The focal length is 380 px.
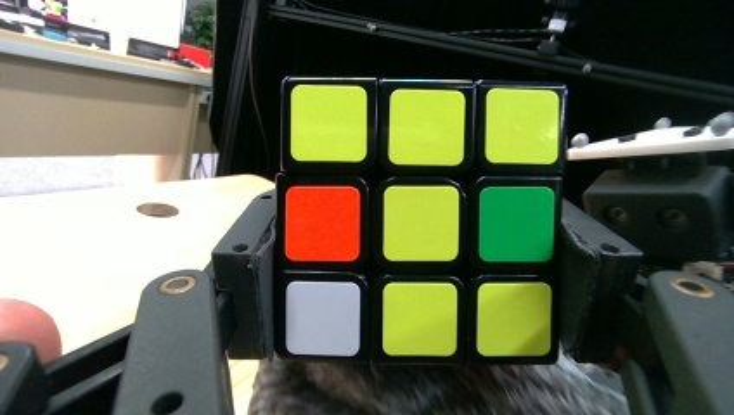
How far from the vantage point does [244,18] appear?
141.2 centimetres

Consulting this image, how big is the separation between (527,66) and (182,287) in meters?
1.190

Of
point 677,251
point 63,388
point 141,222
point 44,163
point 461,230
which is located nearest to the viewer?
point 63,388

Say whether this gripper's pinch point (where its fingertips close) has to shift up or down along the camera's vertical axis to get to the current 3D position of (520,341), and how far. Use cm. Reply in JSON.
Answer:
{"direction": "down", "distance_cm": 2.7}

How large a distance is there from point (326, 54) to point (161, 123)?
0.834m

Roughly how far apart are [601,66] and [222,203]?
1000 millimetres

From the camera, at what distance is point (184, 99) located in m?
1.722

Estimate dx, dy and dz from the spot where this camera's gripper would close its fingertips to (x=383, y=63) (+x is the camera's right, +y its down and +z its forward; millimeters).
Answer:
(49, -503, 1192)

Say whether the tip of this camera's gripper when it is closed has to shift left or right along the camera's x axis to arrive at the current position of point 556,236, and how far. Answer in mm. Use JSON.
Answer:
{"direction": "right", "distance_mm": 31}

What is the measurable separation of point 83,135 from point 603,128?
1.772 metres

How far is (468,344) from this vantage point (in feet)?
0.266

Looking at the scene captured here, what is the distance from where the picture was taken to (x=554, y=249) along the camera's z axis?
80 mm

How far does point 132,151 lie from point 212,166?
0.380 meters

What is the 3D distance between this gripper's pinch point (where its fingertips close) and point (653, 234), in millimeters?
96

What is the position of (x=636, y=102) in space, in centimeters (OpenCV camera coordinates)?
(71.0, -27.5, 98.0)

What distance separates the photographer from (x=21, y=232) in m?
0.347

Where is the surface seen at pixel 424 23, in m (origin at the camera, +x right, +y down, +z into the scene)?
(0.195, -0.615, 1.249)

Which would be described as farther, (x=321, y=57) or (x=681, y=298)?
(x=321, y=57)

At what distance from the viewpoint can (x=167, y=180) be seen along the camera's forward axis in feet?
5.941

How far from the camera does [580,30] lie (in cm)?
102.7

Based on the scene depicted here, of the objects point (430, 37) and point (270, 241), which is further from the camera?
point (430, 37)

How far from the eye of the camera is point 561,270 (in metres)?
0.080

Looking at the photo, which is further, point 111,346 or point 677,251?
point 677,251

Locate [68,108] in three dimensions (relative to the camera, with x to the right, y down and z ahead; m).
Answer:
(-1.072, -0.358, 1.340)

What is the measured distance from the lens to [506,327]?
8.1cm

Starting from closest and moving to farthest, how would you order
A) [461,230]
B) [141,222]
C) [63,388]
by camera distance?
[63,388], [461,230], [141,222]

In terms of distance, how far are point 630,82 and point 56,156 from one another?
1.866m
